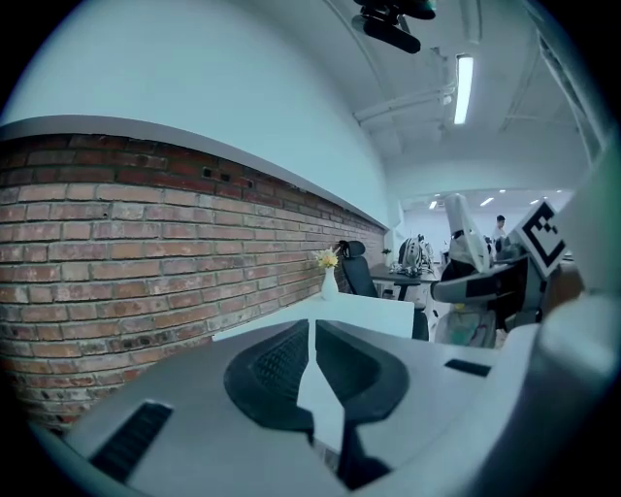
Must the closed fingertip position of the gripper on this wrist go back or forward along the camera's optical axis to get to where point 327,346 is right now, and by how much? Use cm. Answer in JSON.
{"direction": "back", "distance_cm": 2.0}

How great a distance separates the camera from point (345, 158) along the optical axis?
1164 mm

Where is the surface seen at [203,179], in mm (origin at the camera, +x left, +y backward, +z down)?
(407, -453, -265)

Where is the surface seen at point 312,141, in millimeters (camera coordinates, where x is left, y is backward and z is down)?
(-14, -781, -659)

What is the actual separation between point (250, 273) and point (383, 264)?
2.122 metres

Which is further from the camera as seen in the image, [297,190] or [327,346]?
[297,190]

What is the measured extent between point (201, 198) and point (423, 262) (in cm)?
221.6

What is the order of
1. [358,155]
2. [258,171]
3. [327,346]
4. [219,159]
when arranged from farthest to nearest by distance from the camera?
[358,155] → [258,171] → [219,159] → [327,346]

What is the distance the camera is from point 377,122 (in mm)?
1920

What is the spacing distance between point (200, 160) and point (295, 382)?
2.285 feet

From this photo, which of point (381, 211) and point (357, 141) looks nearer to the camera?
point (357, 141)

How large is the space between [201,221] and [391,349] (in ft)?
2.006

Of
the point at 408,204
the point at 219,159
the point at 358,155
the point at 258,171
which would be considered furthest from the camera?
the point at 408,204

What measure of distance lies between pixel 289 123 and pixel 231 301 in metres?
0.897

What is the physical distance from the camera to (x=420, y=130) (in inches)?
81.38

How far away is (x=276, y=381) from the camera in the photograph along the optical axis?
6.7 centimetres

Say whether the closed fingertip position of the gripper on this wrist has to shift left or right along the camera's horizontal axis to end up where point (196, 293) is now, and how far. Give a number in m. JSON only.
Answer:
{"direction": "left", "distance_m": 0.416}

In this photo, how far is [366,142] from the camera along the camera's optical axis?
1.865m

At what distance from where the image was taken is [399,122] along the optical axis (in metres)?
1.824

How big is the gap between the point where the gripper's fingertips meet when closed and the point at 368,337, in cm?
4.3

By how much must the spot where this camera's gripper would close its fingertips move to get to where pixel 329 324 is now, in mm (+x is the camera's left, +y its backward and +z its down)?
(-5, 14, 0)

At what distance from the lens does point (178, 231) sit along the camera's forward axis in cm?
39.5

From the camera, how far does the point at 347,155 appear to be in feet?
3.964

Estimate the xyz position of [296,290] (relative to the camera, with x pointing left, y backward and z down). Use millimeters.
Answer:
(83, -838, 248)

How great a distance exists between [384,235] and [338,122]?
2487 mm

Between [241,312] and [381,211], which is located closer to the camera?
[241,312]

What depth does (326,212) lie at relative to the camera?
44.37 inches
